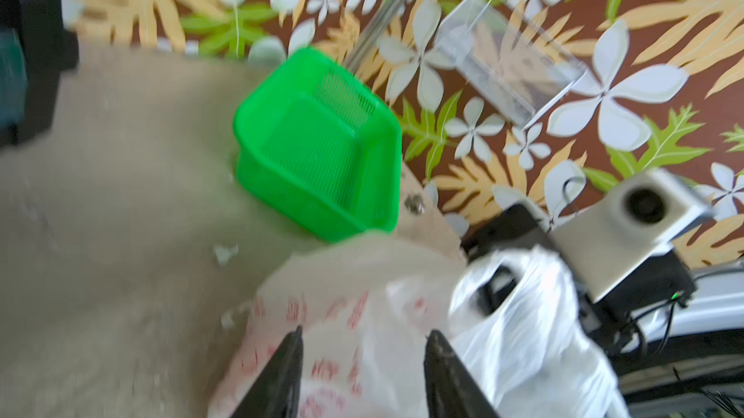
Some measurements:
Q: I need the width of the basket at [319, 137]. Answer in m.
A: Around 0.264 meters
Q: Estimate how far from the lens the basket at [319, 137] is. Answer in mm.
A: Around 609 millimeters
